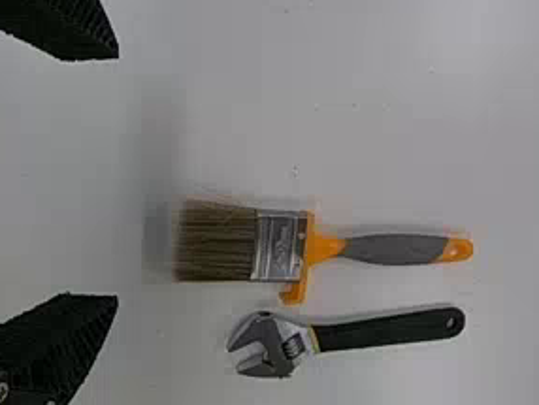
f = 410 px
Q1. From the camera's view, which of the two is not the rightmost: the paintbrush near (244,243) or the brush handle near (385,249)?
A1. The paintbrush

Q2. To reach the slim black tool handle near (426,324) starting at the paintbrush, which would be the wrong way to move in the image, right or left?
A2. Left

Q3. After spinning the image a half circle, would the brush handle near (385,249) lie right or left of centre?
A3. Left

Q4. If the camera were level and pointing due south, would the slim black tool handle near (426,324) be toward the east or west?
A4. West

